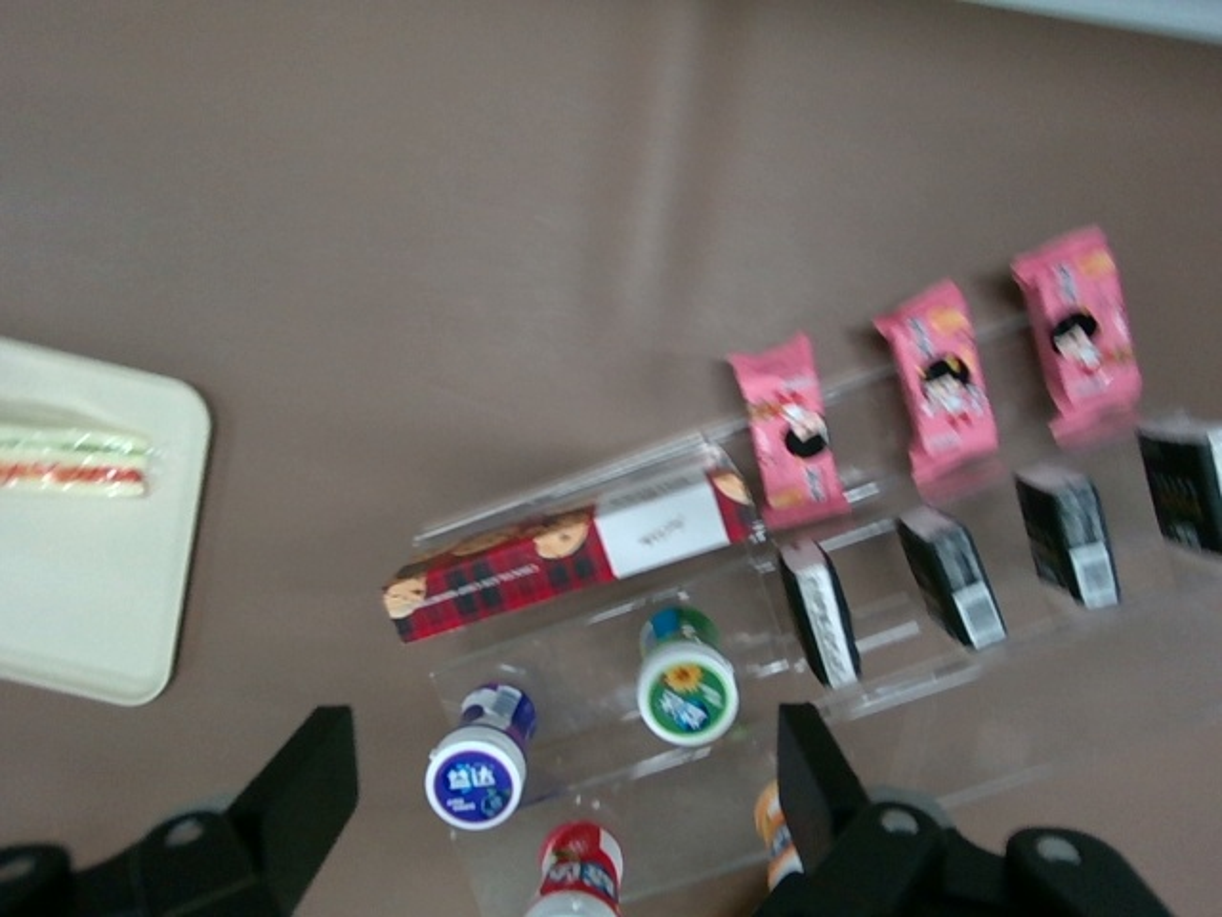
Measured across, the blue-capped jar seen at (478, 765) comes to 50mm.
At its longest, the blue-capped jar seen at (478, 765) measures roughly 92mm.
